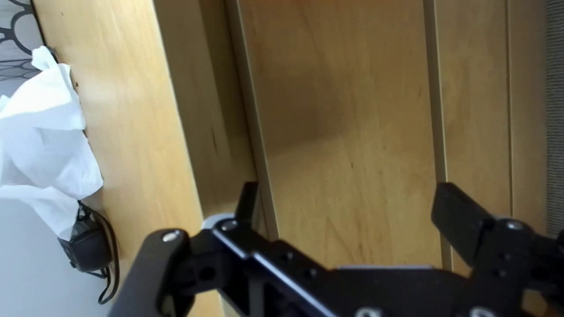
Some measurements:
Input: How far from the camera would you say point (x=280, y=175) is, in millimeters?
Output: 194 millimeters.
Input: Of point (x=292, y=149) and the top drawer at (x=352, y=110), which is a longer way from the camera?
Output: The farther one is the top drawer at (x=352, y=110).
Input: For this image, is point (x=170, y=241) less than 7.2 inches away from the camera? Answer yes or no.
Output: Yes
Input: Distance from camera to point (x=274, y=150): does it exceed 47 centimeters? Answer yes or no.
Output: No
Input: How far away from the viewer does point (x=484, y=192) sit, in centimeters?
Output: Depth: 43.2 centimeters.
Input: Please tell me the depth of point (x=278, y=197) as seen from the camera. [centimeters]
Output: Depth: 19.4 centimeters.
